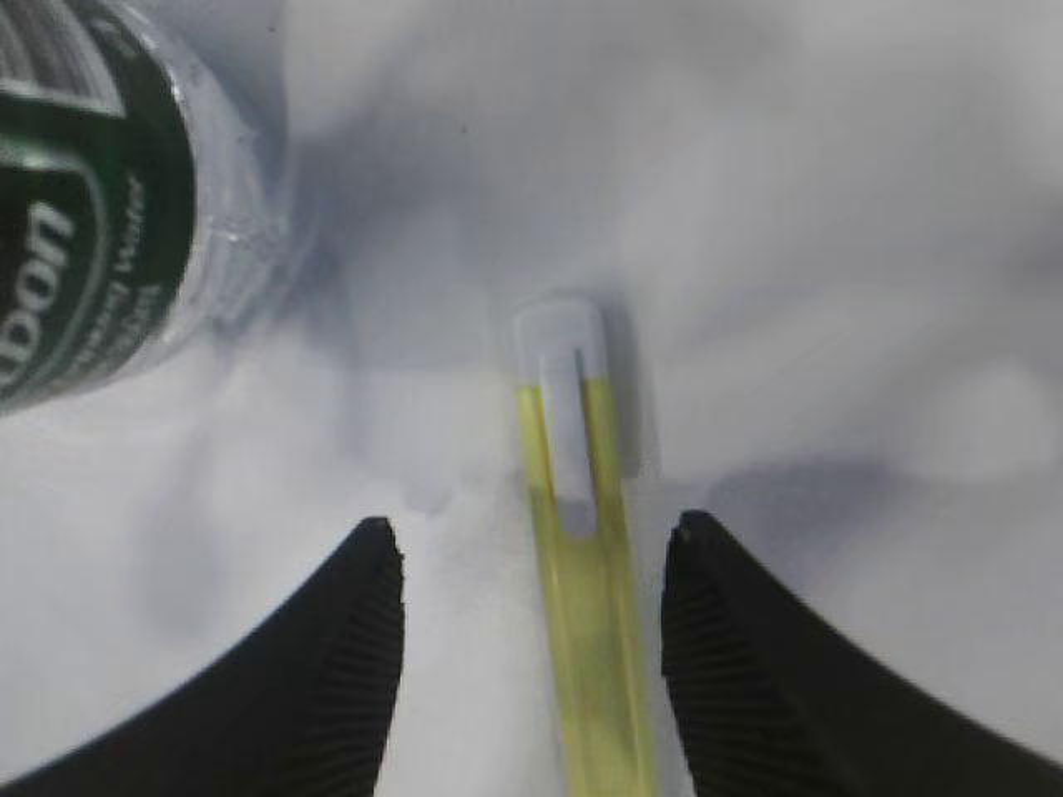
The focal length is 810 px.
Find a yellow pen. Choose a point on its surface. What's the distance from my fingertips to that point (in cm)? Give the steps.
Where the fingertips would meet: at (526, 538), depth ≈ 12.1 cm
Yellow pen: at (567, 394), depth ≈ 12.5 cm
Forward = object depth - fingertip depth = 12.5 - 12.1 = 0.4 cm
Right of the fingertips ≈ 0.6 cm
Down from the fingertips ≈ -2.1 cm
Distance = √(forward² + right² + down²) = √(0.4² + 0.6² + (-2.1)²) = 2.2 cm
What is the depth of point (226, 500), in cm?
14.6
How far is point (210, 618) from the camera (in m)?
0.15
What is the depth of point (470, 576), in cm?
14.4
